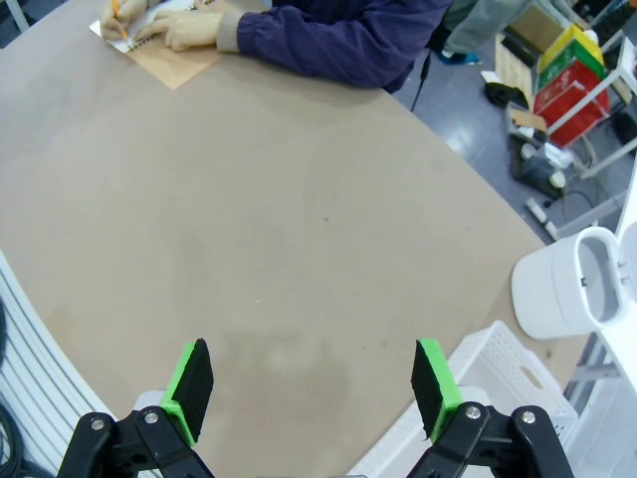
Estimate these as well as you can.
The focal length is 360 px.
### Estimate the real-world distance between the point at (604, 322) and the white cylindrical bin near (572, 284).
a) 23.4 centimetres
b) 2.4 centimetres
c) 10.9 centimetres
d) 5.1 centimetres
c)

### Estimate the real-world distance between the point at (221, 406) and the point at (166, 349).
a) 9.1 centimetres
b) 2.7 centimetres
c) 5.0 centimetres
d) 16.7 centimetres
a)

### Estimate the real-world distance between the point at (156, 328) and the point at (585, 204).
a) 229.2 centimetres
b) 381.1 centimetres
a)

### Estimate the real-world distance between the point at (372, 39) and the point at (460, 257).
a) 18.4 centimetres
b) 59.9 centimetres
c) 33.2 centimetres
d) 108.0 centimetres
c)

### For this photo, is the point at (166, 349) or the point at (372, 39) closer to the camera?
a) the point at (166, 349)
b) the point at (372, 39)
a)

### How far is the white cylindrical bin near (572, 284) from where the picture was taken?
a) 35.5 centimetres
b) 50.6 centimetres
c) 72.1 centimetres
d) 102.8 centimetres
a)

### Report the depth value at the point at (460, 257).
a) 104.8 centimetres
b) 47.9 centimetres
b)

